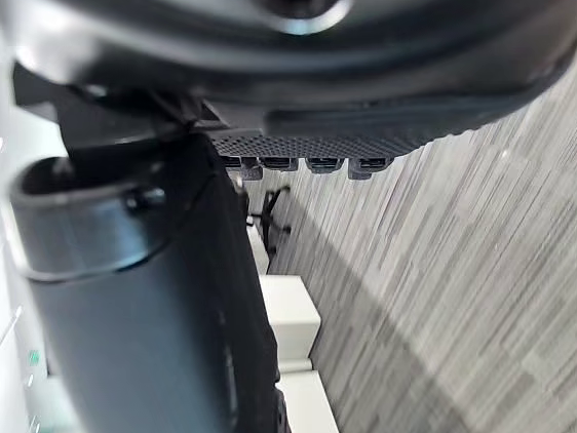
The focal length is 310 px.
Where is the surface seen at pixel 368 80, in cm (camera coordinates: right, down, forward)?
(1.3, -2.1, 5.0)

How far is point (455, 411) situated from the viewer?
2.983ft

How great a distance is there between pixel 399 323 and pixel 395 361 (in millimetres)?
146

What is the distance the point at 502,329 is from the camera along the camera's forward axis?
32.26 inches

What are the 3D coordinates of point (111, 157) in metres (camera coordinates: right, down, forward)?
(-0.029, -0.010, 0.051)

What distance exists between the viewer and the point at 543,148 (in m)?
0.783

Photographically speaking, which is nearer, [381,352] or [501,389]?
[501,389]

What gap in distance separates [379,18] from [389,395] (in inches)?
54.41

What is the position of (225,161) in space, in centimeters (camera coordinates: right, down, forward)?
(-1.9, -1.7, 9.6)

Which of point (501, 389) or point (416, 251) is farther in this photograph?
point (416, 251)

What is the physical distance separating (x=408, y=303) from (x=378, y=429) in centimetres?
53.6

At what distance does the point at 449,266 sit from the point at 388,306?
0.330 meters

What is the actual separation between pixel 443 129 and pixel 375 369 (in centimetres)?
139.6

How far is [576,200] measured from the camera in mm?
707

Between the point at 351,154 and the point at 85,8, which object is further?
the point at 351,154

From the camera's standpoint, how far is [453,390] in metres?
0.925

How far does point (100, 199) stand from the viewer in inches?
1.80

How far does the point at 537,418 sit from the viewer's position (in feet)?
2.347

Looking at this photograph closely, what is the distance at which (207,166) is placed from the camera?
0.060 m

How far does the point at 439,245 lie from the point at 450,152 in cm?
31.2

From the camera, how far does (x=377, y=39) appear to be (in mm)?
45

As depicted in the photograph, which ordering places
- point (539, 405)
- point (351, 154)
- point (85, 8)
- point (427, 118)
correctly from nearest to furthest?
point (85, 8), point (427, 118), point (351, 154), point (539, 405)

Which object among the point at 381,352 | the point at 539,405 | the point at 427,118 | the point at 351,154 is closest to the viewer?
the point at 427,118
